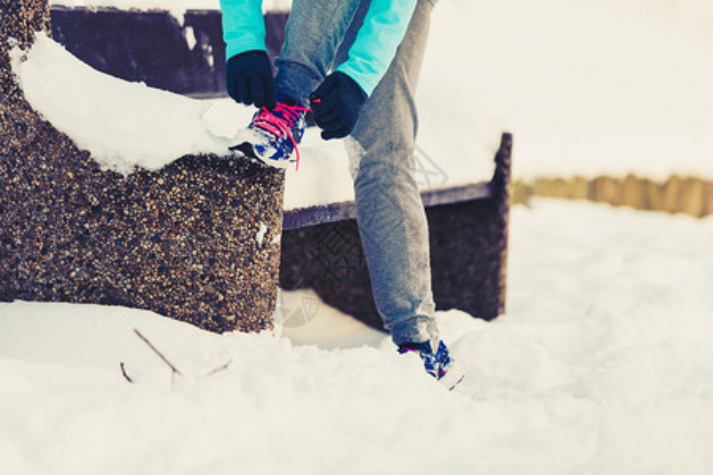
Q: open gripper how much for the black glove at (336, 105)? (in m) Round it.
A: About 0.1m.
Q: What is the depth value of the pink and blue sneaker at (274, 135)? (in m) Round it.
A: About 2.1m.
